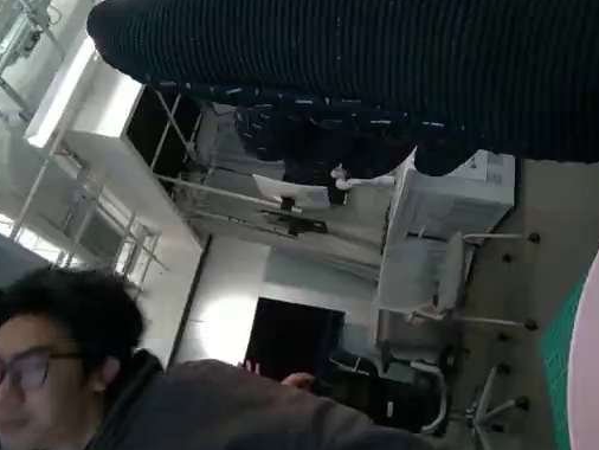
Pixel (277, 68) or the point @ (172, 438): which one is nearer the camera?
pixel (277, 68)
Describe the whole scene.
The view is tilted and shows an indoor workspace with desks, wheeled chairs, a dark screen and metal framing. A dark-haired person wearing glasses and a dark top is at the lower left, and dark ribbed fabric stretches across the top. Part of something pink and something green shows at the right edge.
distance pixel (382, 439) and pixel (277, 68)
54.9 centimetres
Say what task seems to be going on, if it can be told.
No clear task can be made out.
From the camera's point of view, which is nearer: the point @ (407, 36) or pixel (287, 405)?
the point @ (407, 36)
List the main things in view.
A person with glasses, a dark ribbed sleeve or garment, office chairs, a desk, a dark screen, and pink and green items at the edge are in view.
